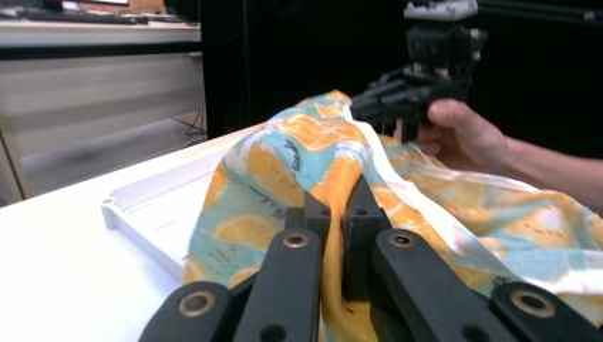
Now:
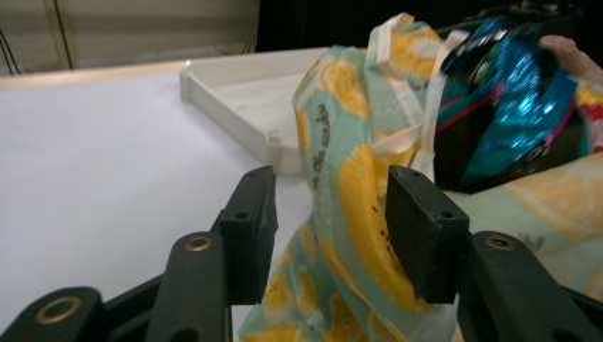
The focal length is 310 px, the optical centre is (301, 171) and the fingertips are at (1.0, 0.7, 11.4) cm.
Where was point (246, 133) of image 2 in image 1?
[167, 261]
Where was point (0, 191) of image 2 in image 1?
out of view
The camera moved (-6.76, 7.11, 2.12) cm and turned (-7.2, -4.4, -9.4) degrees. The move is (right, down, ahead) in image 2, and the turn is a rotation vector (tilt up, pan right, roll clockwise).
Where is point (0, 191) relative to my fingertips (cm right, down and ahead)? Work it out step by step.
Same point in image 1: out of view, so can't triangulate
Depth ≈ 22.8 cm
Right of the camera ≈ -22.4 cm
Down from the camera ≈ 1.5 cm
Offset = (right, down, depth) − fingertips = (-22.4, 1.5, 22.8) − (1.0, 0.7, 11.4) = (-23.4, 0.8, 11.4) cm
Between the fingers? no
